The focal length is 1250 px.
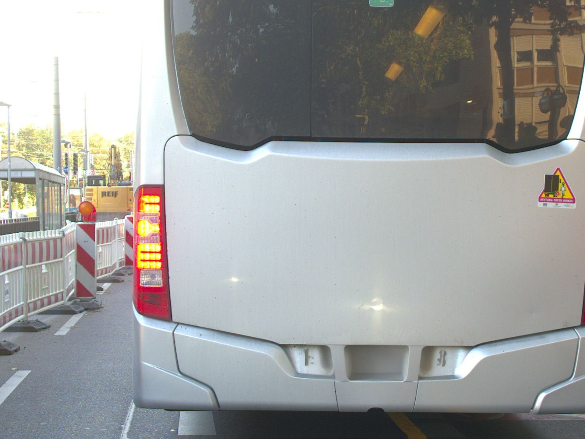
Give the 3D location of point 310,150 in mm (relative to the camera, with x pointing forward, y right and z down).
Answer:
(6300, 94, -345)

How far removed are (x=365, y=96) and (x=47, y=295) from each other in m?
9.52

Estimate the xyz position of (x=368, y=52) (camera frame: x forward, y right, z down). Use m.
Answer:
(6.24, 0.38, -0.82)

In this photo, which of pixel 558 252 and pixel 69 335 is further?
pixel 69 335

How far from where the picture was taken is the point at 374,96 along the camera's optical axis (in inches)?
247

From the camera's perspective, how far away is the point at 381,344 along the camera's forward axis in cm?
627

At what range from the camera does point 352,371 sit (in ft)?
20.6

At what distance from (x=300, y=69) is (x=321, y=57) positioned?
127 millimetres

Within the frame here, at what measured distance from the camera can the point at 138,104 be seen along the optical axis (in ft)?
20.6

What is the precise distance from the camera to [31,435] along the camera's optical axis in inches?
315

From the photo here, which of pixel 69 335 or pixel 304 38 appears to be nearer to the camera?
pixel 304 38

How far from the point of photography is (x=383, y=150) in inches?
248

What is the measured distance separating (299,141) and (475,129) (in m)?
0.88

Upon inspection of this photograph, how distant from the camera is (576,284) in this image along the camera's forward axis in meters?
6.29

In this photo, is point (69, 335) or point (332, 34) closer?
point (332, 34)

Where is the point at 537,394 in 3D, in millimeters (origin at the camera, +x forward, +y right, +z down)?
(6261, 1227, 873)

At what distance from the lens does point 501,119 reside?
6.27 metres

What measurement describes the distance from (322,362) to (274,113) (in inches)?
49.7

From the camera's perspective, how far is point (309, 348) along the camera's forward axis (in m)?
6.25

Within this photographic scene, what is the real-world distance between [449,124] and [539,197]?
0.58 metres

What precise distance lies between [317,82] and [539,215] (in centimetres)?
130
